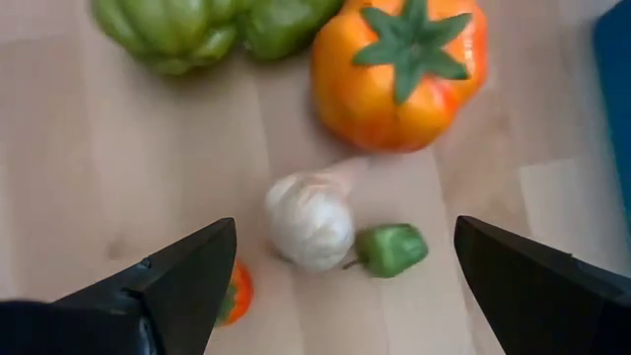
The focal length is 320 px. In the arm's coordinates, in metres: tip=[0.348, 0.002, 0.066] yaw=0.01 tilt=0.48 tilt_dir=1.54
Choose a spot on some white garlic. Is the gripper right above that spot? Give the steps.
White garlic: pixel (308, 222)
Spot straight below the gripper: (339, 230)
Error right in the picture ≈ -0.013 m
Error up in the picture ≈ 0.003 m
Picture right, in the arm's axes = (cos(yaw), sin(yaw)) = (cos(0.01), sin(0.01)) = (1.000, 0.010)
Picture up, in the arm's axes = (-sin(yaw), cos(yaw)) = (-0.010, 1.000)
Move = error right · picture right + error up · picture up = -0.013 · (1.000, 0.010) + 0.003 · (-0.010, 1.000) = (-0.013, 0.003) m
New position = tip + move = (0.348, 0.002) + (-0.013, 0.003) = (0.335, 0.005) m
Length of the move = √((-0.013)² + 0.003²) = 0.013 m
Lined up (within 0.02 m)? 0.013 < 0.02, so yes
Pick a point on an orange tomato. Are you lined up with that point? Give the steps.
Orange tomato: pixel (399, 73)
Spot straight below the gripper: (339, 230)
Error right in the picture ≈ 0.023 m
Error up in the picture ≈ 0.062 m
Picture right, in the arm's axes = (cos(yaw), sin(yaw)) = (cos(0.01), sin(0.01)) = (1.000, 0.010)
Picture up, in the arm's axes = (-sin(yaw), cos(yaw)) = (-0.010, 1.000)
Move = error right · picture right + error up · picture up = 0.023 · (1.000, 0.010) + 0.062 · (-0.010, 1.000) = (0.022, 0.062) m
New position = tip + move = (0.348, 0.002) + (0.022, 0.062) = (0.370, 0.064) m
Length of the move = √(0.022² + 0.062²) = 0.066 m
Lined up (within 0.02 m)? 0.066 ≥ 0.02, so no
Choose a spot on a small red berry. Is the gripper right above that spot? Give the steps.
Small red berry: pixel (238, 290)
Spot straight below the gripper: (339, 230)
Error right in the picture ≈ -0.045 m
Error up in the picture ≈ -0.029 m
Picture right, in the arm's axes = (cos(yaw), sin(yaw)) = (cos(0.01), sin(0.01)) = (1.000, 0.010)
Picture up, in the arm's axes = (-sin(yaw), cos(yaw)) = (-0.010, 1.000)
Move = error right · picture right + error up · picture up = -0.045 · (1.000, 0.010) + (-0.029) · (-0.010, 1.000) = (-0.045, -0.029) m
New position = tip + move = (0.348, 0.002) + (-0.045, -0.029) = (0.303, -0.027) m
Length of the move = √((-0.045)² + (-0.029)²) = 0.054 m
Lined up (within 0.02 m)? 0.054 ≥ 0.02, so no
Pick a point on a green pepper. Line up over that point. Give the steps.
Green pepper: pixel (212, 31)
Spot straight below the gripper: (339, 230)
Error right in the picture ≈ -0.058 m
Error up in the picture ≈ 0.090 m
Picture right, in the arm's axes = (cos(yaw), sin(yaw)) = (cos(0.01), sin(0.01)) = (1.000, 0.010)
Picture up, in the arm's axes = (-sin(yaw), cos(yaw)) = (-0.010, 1.000)
Move = error right · picture right + error up · picture up = -0.058 · (1.000, 0.010) + 0.090 · (-0.010, 1.000) = (-0.059, 0.089) m
New position = tip + move = (0.348, 0.002) + (-0.059, 0.089) = (0.289, 0.091) m
Length of the move = √((-0.059)² + 0.089²) = 0.107 m
Lined up to begin with (within 0.02 m)? 0.107 ≥ 0.02, so no
